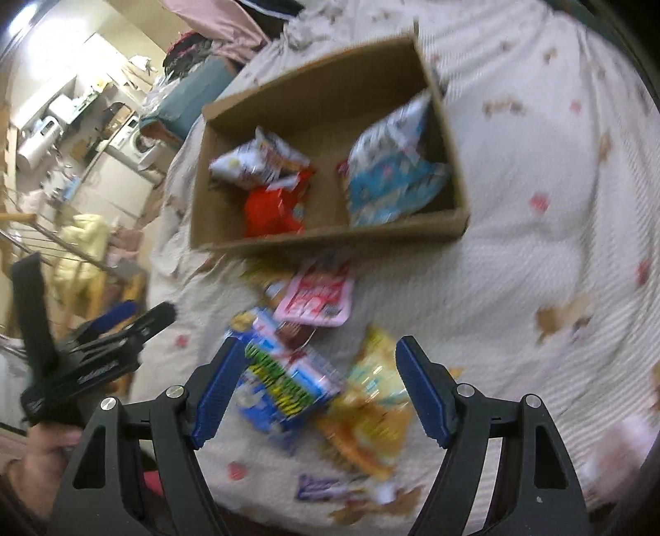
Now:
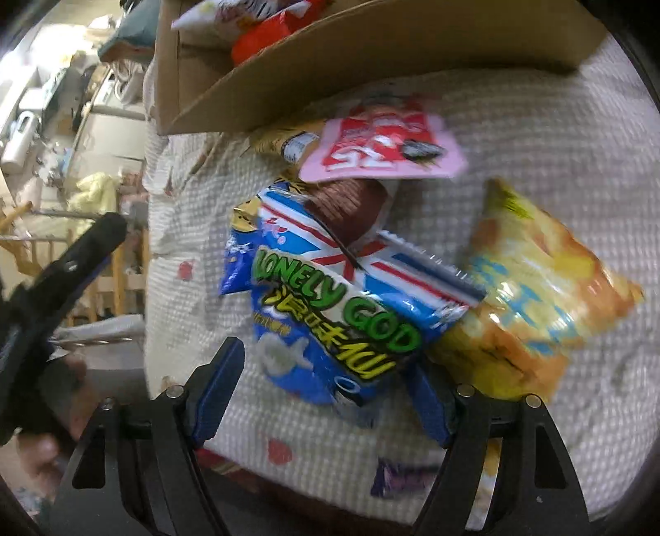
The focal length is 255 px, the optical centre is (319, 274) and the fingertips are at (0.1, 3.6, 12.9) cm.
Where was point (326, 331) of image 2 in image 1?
[273, 388]
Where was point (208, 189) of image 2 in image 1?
[211, 290]
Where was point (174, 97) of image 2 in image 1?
[201, 220]
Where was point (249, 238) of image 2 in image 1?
[239, 334]
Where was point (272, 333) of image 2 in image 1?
[246, 385]
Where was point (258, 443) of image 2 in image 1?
[223, 465]
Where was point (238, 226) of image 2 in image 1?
[235, 326]
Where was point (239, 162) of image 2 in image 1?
[235, 279]
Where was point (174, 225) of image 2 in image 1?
[180, 307]
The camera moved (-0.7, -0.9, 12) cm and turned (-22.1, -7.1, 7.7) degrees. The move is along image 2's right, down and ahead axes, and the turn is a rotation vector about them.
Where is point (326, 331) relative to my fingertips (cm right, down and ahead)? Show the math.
Match in image 1: (273, 388)
Lens distortion: too large to triangulate
Depth: about 9.8 cm
Right of the camera = (x - centre x) * depth / focal length = (326 - 319) * 9.8 / 255 = 0.3 cm
Down from the camera = (y - centre y) * depth / focal length = (331 - 274) * 9.8 / 255 = 2.2 cm
Offset = (right, down, depth) - fingertips = (0.3, 2.2, 9.8) - (0.1, 3.6, 12.9) = (0.2, -1.4, -3.1) cm
Between the fingers? no
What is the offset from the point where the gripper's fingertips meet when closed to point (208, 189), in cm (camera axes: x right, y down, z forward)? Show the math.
Match in image 1: (211, 290)
Lens distortion: too large to triangulate
Depth: about 22.1 cm
Right of the camera: about -10.8 cm
Down from the camera: about -8.2 cm
Offset = (right, down, depth) - fingertips = (-10.8, -8.2, 22.1) - (0.1, 3.6, 12.9) = (-10.9, -11.8, 9.2) cm
Between the fingers? no
